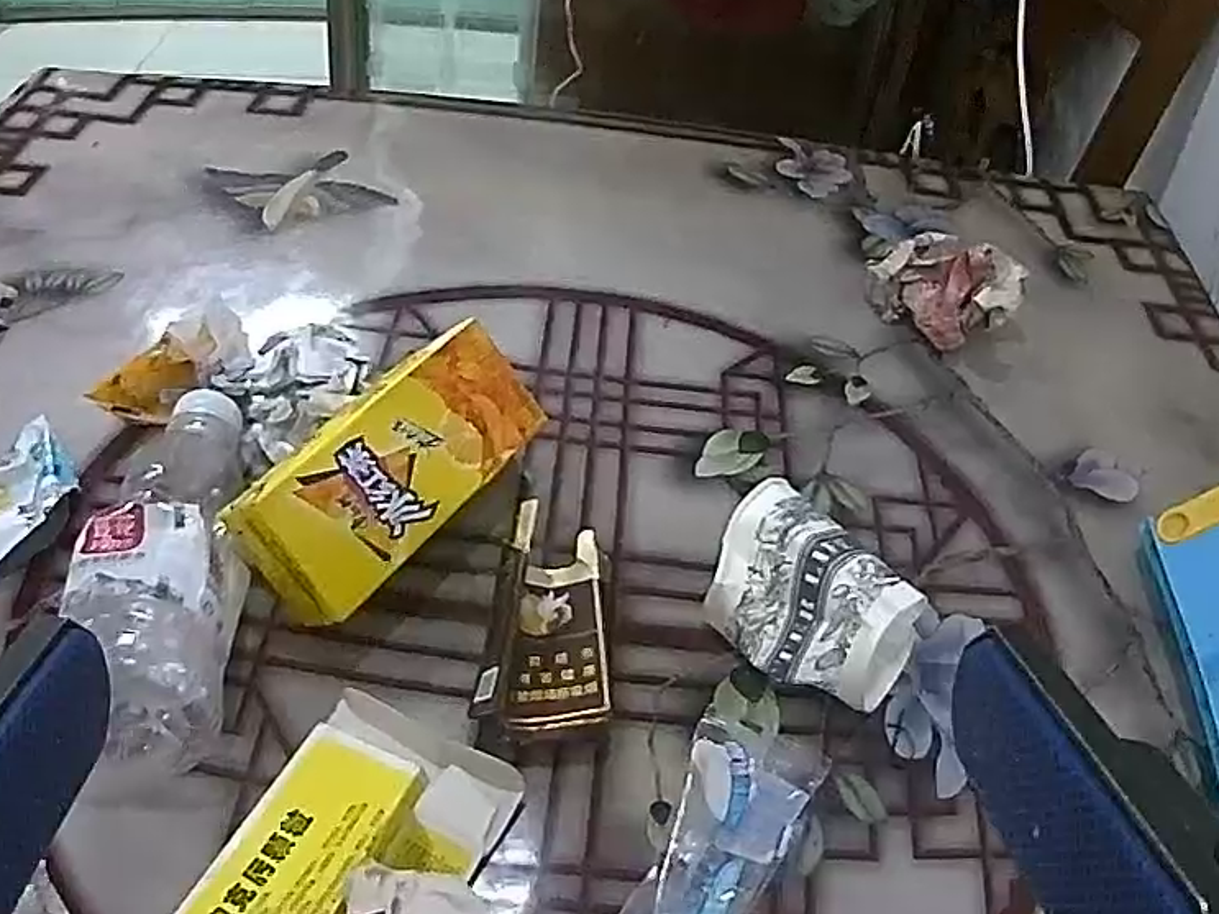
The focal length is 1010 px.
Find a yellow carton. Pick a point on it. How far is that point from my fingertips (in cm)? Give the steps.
Where the fingertips would meet: pixel (524, 617), depth ≈ 12.9 cm
Yellow carton: pixel (384, 475), depth ≈ 38.0 cm
Ahead = object depth - fingertip depth = 38.0 - 12.9 = 25.1 cm
Right of the fingertips ≈ -5.1 cm
Down from the fingertips ≈ 1.5 cm
Total distance = √(ahead² + right² + down²) = √(25.1² + (-5.1)² + 1.5²) = 25.7 cm
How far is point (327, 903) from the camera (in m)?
0.246
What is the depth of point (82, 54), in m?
2.485
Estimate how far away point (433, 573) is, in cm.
40.5
